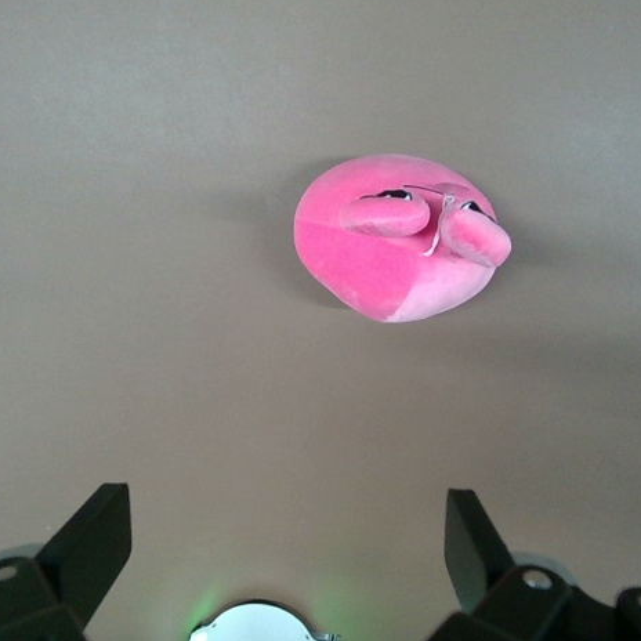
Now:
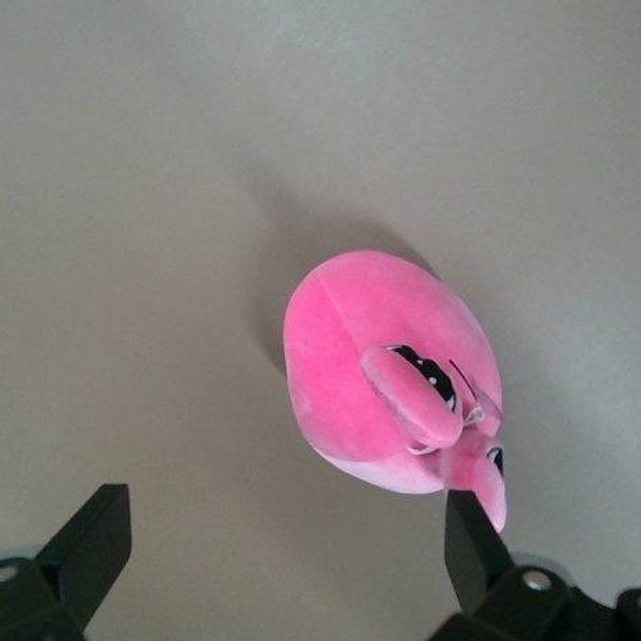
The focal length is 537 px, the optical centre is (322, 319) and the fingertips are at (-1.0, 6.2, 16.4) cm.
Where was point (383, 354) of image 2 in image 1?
[346, 207]
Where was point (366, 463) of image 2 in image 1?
[414, 290]
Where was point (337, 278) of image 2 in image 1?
[307, 207]
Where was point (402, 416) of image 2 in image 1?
[380, 226]
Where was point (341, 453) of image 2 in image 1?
[397, 300]
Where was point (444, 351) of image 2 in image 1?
[395, 183]
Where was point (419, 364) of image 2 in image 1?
[374, 196]
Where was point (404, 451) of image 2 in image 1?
[423, 259]
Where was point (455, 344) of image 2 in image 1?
[401, 175]
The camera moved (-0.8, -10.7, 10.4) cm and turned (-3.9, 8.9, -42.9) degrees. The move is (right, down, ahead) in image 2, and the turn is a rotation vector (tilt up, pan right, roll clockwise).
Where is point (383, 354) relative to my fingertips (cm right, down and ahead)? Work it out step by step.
Same point in image 1: (346, 207)
Lens distortion: small
Corrected for the turn = (346, 207) rotated by (3.9, -8.9, 42.9) degrees = (354, 189)
Shift in y = 189 − 354 = -165 px
Pixels from centre = 189 − 319 = -130 px
Depth = (focal length × move down − pixels from centre × move ahead) / shift = (537 × (-10.7) − (-130) × 10.4) / (-165) = (-5745.9 − (-1352)) / (-165) = -4393.9 / (-165) = 26.6 cm
Right of the camera = (x − centre x) × depth / focal length = (383 − 322) × 26.6 / 537 = 3.0 cm
Down from the camera = (y − centre y) × depth / focal length = (354 − 319) × 26.6 / 537 = 1.7 cm
Offset = (right, down, depth) − fingertips = (3.0, 1.7, 26.6) − (-1.0, 6.2, 16.4) = (4.0, -4.5, 10.2) cm
Between the fingers? no
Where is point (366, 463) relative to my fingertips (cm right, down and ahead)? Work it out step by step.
Same point in image 1: (414, 290)
Lens distortion: small
Corrected for the turn = (414, 290) rotated by (3.9, -8.9, 42.9) degrees = (345, 297)
Shift in y = 297 − 463 = -166 px
Pixels from centre = 297 − 319 = -22 px
Depth = (focal length × move down − pixels from centre × move ahead) / shift = (537 × (-10.7) − (-22) × 10.4) / (-166) = (-5745.9 − (-228.8)) / (-166) = -5517.1 / (-166) = 33.2 cm
Right of the camera = (x − centre x) × depth / focal length = (366 − 322) × 33.2 / 537 = 2.7 cm
Down from the camera = (y − centre y) × depth / focal length = (463 − 319) × 33.2 / 537 = 8.9 cm
Offset = (right, down, depth) − fingertips = (2.7, 8.9, 33.2) − (-1.0, 6.2, 16.4) = (3.7, 2.7, 16.8) cm
Between the fingers? no
